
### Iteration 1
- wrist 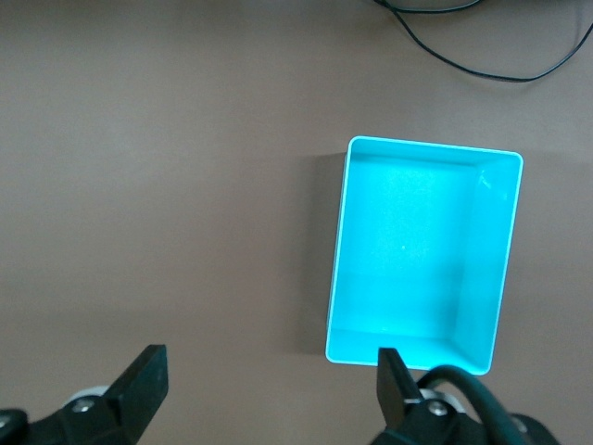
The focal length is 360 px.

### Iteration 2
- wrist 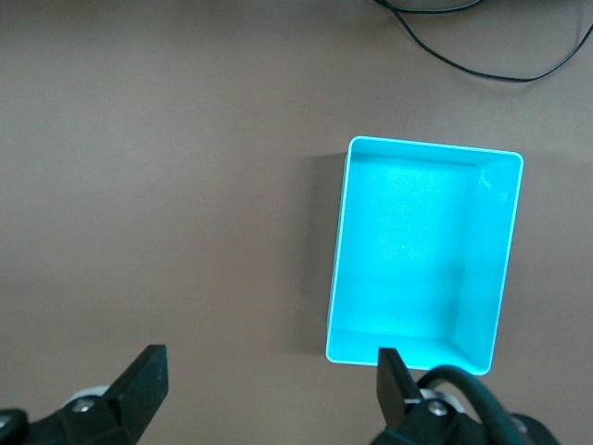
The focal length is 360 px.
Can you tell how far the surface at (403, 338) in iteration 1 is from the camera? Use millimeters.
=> 596
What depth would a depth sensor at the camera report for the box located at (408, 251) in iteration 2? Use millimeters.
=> 595
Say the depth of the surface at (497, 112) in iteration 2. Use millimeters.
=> 574
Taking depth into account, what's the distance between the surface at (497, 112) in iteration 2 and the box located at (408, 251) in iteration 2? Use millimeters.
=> 266
